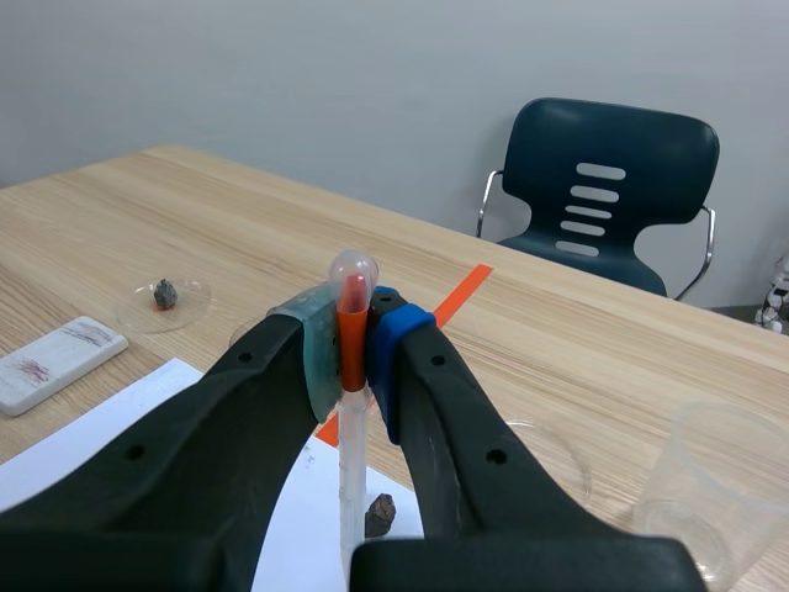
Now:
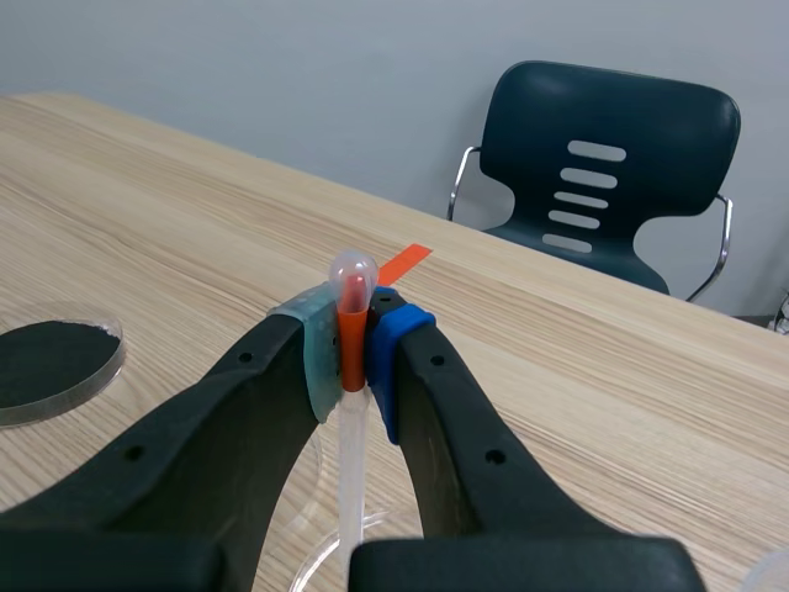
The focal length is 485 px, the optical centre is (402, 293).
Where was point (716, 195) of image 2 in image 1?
[702, 206]
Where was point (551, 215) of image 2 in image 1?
[563, 225]
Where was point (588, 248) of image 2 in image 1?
[595, 252]
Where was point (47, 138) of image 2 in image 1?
[186, 186]
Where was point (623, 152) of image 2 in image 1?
[623, 172]
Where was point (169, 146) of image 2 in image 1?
[276, 188]
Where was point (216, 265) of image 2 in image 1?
hidden
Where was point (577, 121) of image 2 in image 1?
[584, 147]
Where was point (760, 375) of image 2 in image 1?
[716, 344]
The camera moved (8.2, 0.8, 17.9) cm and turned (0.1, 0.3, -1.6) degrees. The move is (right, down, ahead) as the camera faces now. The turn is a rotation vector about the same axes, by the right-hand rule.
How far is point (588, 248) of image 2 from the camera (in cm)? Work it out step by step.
Match in image 1: (595, 252)
Lens distortion: small
Corrected for the turn = (595, 252) rotated by (-0.1, -0.3, 1.6) degrees = (593, 258)
Parallax in y = 258 - 248 = 10 px
Pixels from centre = 258 - 293 = -35 px
Depth = (focal length × move down - pixels from centre × move ahead) / parallax = (485 × 0.8 - (-35) × 17.9) / 10 = (388 - (-626.5)) / 10 = 1014.5 / 10 = 101.5 cm
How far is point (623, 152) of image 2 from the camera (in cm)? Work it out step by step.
Match in image 1: (623, 172)
Lens distortion: small
Corrected for the turn = (623, 172) rotated by (-0.1, -0.3, 1.6) degrees = (623, 179)
Parallax in y = 179 - 152 = 27 px
Pixels from centre = 179 - 293 = -114 px
Depth = (focal length × move down - pixels from centre × move ahead) / parallax = (485 × 0.8 - (-114) × 17.9) / 27 = (388 - (-2040.6)) / 27 = 2428.6 / 27 = 89.9 cm
